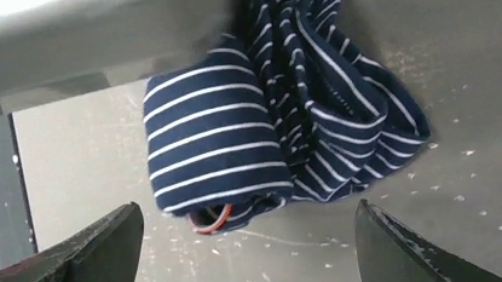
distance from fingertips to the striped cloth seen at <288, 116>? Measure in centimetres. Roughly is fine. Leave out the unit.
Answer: 4
